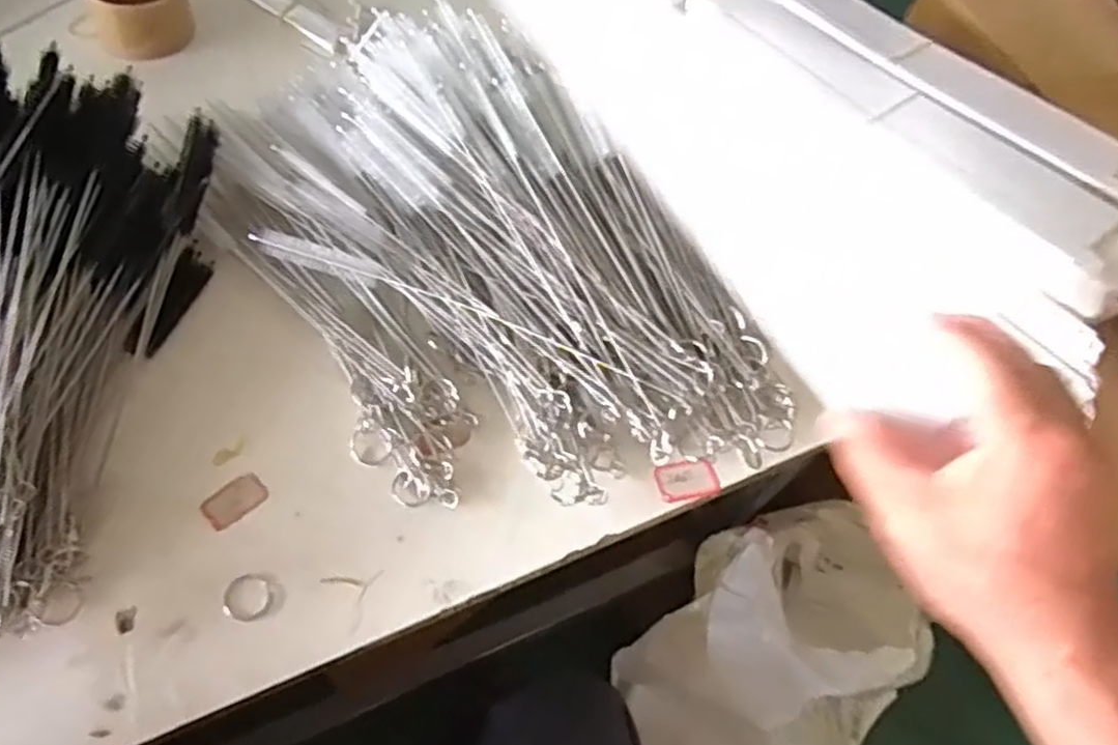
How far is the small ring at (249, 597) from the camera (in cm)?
41.9
